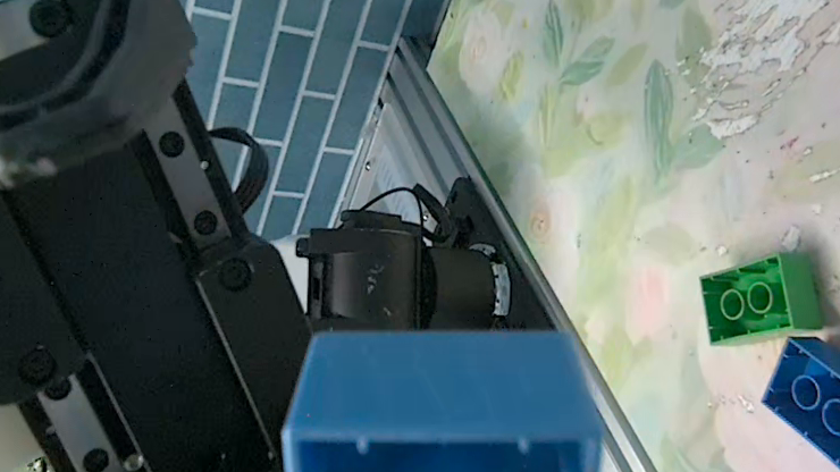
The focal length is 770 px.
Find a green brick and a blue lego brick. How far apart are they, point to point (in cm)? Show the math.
Green brick: at (757, 303), depth ≈ 35.3 cm
Blue lego brick: at (439, 430), depth ≈ 7.4 cm
Difference in the image plane ≈ 15.5 cm
Depth difference = 35.3 - 7.4 = 27.9 cm
Distance = sqrt(difference in the image plane^2 + depth difference^2) = sqrt(15.5^2 + 27.9^2) = 31.9 cm
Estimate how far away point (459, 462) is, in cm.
7.8
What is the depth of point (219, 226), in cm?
16.5
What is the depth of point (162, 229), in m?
0.157
